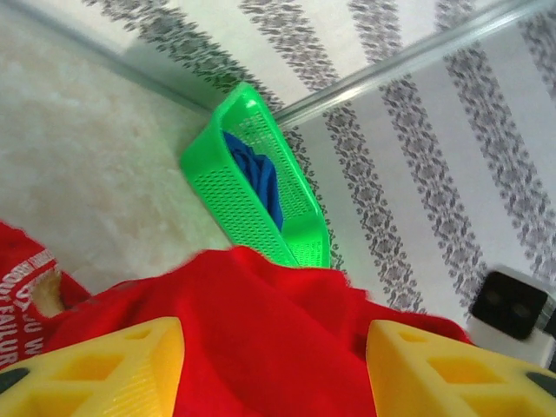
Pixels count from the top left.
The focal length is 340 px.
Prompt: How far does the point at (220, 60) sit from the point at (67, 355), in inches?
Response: Roughly 22.5 in.

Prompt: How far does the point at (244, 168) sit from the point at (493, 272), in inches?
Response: Roughly 15.5 in.

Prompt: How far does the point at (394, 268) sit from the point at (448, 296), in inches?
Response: Roughly 4.5 in.

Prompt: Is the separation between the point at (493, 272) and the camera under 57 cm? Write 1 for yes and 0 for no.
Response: 1

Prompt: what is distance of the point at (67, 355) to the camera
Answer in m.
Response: Roughly 0.070 m.

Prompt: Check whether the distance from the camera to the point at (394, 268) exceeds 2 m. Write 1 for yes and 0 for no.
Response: 0

